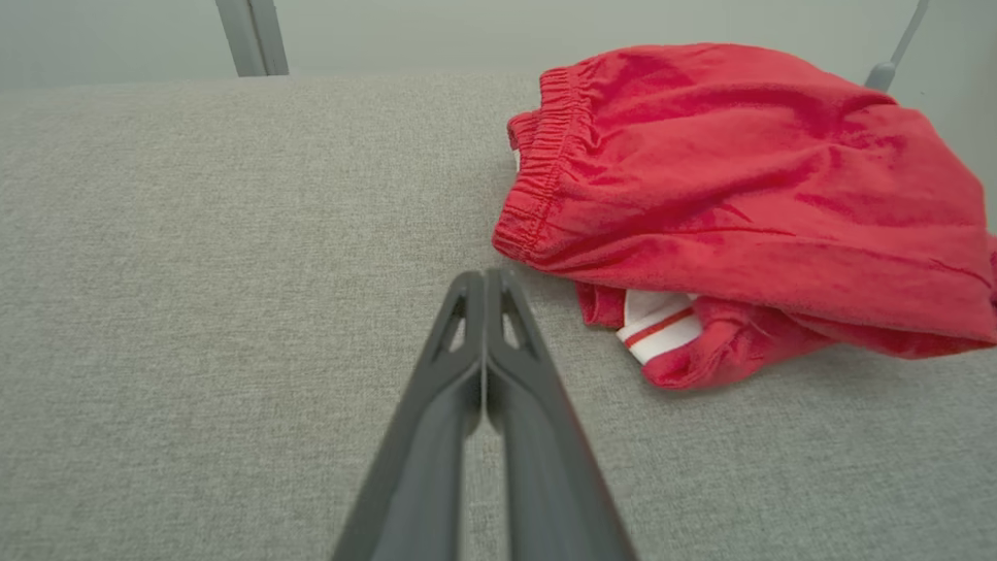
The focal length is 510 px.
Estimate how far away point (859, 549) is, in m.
0.149
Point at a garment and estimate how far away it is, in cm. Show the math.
Pixel: (748, 202)
Edges: (493, 239), (973, 177)
Size in pixels = sqrt((973 - 493)^2 + (239 - 177)^2) = 484 px
Real size ≈ 17.8 cm
Distance = focal length * real size / size in pixels = 510 * 17.8 / 484 = 18.8 cm
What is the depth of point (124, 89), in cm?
41.0
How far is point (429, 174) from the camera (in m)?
0.289
